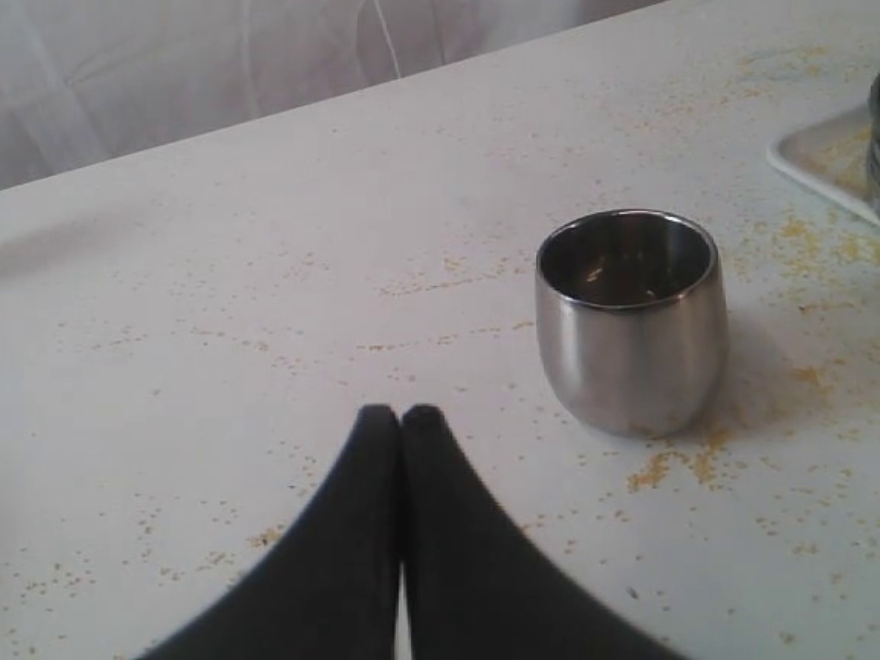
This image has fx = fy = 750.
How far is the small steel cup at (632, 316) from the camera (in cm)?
30.5
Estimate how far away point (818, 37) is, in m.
0.58
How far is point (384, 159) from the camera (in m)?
0.58
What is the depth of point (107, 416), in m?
0.40
